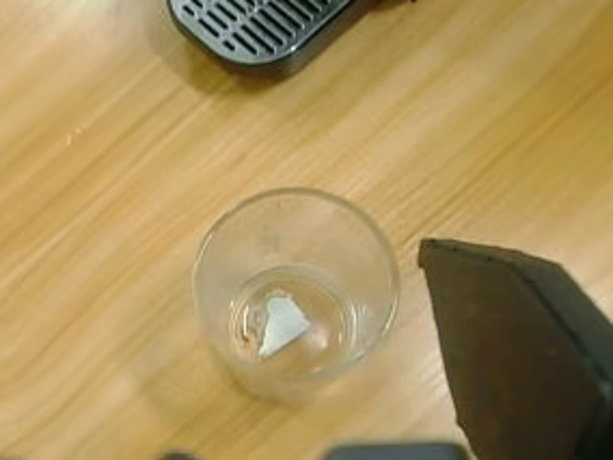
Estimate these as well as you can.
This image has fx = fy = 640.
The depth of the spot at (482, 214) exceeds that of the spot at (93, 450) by 5.1 cm.
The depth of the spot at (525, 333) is 9.6 cm.
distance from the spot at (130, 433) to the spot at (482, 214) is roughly 19.6 cm
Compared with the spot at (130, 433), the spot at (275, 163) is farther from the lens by 5.4 cm.
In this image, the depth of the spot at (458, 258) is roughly 11.4 cm.
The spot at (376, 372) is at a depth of 30.0 cm.
